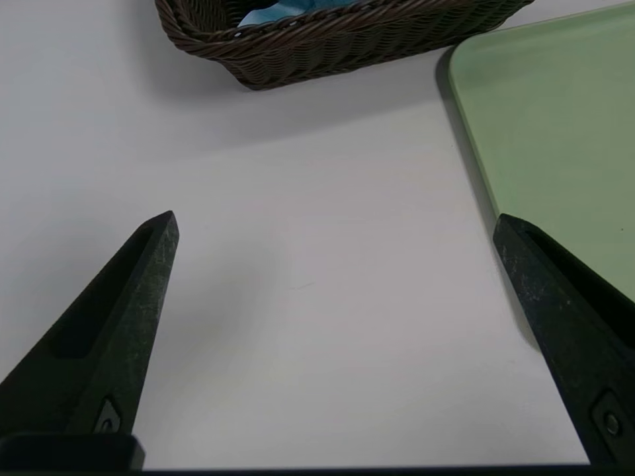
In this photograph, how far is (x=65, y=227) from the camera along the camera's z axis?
1.114 feet

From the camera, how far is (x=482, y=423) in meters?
0.284

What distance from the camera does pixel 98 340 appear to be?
0.239ft

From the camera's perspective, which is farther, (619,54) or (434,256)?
(619,54)

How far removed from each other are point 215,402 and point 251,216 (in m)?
0.139

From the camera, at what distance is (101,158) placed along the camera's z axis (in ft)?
1.169

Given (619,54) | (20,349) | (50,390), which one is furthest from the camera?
(619,54)

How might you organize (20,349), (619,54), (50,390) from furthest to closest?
(619,54) > (20,349) > (50,390)

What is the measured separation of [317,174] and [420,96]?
0.363 ft

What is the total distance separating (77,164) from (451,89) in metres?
0.323

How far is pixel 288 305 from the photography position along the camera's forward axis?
313mm

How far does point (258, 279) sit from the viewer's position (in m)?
0.319

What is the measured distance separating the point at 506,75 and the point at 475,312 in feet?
0.661

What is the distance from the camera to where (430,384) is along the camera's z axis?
11.51 inches

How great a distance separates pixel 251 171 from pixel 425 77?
0.168 m

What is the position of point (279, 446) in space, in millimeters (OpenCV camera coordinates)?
(-26, 141, 285)

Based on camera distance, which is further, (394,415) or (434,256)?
(434,256)

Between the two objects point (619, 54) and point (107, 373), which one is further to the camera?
point (619, 54)

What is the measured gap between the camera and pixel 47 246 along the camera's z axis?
13.20 inches

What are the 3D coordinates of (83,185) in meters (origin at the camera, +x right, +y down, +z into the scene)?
(-0.196, -0.044, 0.350)

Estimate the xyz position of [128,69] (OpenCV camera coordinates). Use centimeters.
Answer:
(-17.2, -15.4, 38.2)

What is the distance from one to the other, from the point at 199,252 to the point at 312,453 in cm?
16.6

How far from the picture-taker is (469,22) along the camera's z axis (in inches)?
13.15
